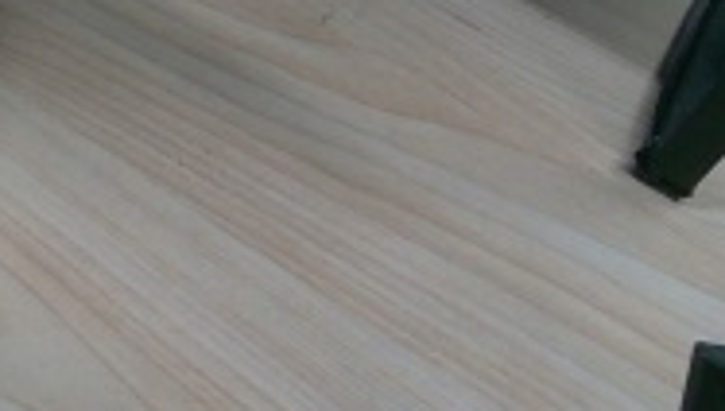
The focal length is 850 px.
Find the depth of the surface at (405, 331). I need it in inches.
around 7.1 inches
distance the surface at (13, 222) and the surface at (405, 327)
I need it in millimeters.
around 84 millimeters
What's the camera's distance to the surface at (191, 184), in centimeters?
around 18.8 centimeters
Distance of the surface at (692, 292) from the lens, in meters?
around 0.232 meters
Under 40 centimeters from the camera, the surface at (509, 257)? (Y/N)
Y
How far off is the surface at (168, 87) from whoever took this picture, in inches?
around 8.2 inches
